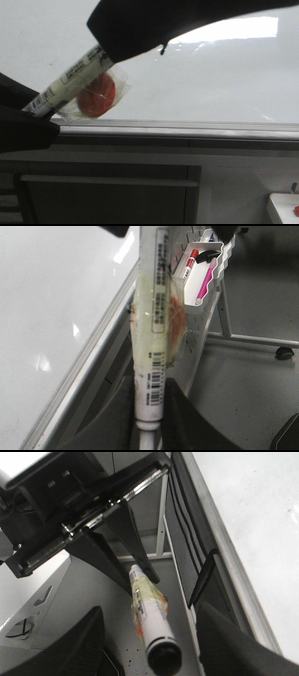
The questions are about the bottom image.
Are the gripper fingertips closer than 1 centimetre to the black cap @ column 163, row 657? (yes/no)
No.
